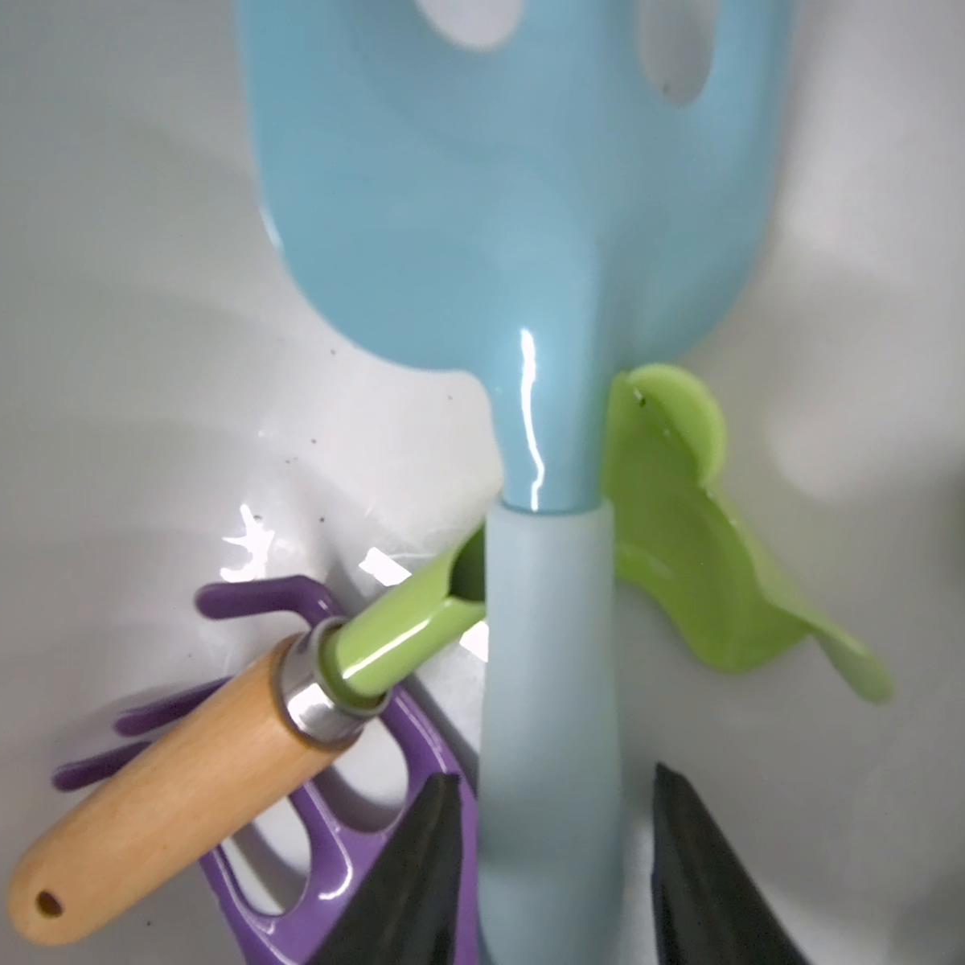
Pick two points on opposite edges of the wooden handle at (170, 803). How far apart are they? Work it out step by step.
Actual size ≈ 2.1 cm
Edge pixels: (136, 758), (206, 851)
Size in pixels = √((206 - 136)² + (851 - 758)²) = 116 px
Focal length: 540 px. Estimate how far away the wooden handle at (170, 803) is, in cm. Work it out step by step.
Depth = focal length × actual size / size in pixels = 540 × 2.1 / 116 = 9.8 cm
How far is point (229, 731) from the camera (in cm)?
9.3
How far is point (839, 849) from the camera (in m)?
0.091
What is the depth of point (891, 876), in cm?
8.9
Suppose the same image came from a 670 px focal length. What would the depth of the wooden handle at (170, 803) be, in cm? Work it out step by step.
Depth = focal length × actual size / size in pixels = 670 × 2.1 / 116 = 12.1 cm
